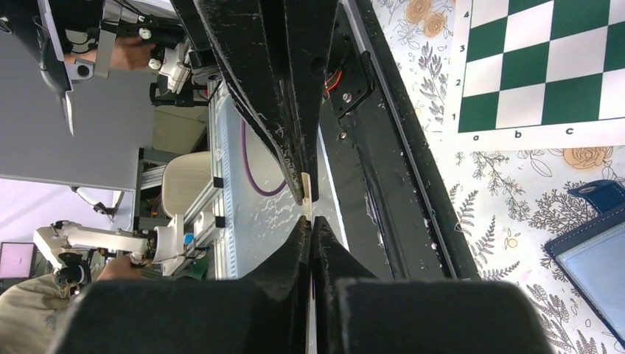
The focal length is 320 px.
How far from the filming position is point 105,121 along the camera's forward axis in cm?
208.4

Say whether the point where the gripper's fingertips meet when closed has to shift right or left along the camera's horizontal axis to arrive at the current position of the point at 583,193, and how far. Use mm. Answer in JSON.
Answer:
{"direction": "right", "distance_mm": 193}

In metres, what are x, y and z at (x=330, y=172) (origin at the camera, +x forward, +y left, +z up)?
(0.476, -0.022, 0.013)

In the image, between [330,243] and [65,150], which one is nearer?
[330,243]

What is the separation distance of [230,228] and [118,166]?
180.2 centimetres

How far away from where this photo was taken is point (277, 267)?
0.084m

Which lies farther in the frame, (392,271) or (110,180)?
(110,180)

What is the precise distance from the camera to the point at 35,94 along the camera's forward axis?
1.840 meters

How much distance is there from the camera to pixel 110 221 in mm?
2732

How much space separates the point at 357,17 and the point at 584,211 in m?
0.389

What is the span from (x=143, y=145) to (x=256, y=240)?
1.976 m

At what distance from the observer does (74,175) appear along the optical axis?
1968mm

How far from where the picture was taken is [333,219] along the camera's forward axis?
45.7 cm

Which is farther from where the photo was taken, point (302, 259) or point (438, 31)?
point (438, 31)

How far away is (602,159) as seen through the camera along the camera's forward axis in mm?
234

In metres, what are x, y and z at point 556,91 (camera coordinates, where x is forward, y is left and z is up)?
(0.262, -0.200, 0.074)

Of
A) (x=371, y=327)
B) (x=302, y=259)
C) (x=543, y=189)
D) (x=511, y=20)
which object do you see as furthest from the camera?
(x=511, y=20)

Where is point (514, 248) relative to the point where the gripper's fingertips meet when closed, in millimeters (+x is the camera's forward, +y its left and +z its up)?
(123, -172, -40)

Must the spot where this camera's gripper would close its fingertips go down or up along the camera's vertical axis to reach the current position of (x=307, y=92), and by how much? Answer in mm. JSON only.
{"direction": "up", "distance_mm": 58}

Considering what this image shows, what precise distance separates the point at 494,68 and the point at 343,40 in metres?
0.237

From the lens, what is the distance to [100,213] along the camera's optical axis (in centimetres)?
269.7

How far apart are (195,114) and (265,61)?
2943mm

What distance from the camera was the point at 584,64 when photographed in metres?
0.249

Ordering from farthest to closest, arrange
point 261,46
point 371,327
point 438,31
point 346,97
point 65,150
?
point 65,150 > point 346,97 > point 438,31 > point 261,46 > point 371,327

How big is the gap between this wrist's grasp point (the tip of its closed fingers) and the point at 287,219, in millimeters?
408

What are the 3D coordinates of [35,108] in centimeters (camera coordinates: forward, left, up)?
(183.9, 163.7, 42.0)

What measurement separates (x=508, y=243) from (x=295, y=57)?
25.2cm
